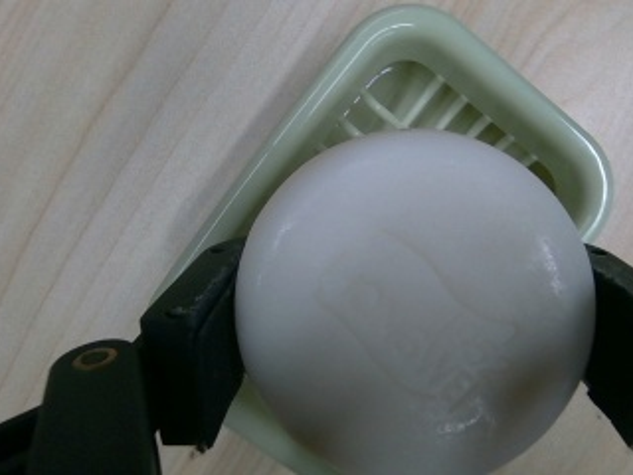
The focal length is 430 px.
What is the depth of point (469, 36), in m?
0.112
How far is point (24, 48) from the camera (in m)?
0.133
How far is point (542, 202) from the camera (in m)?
0.074
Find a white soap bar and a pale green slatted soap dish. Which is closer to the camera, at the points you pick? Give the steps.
White soap bar: at (414, 291), depth ≈ 7.1 cm
Pale green slatted soap dish: at (414, 76), depth ≈ 13.3 cm
Comparison: 7.1 < 13.3
Answer: white soap bar
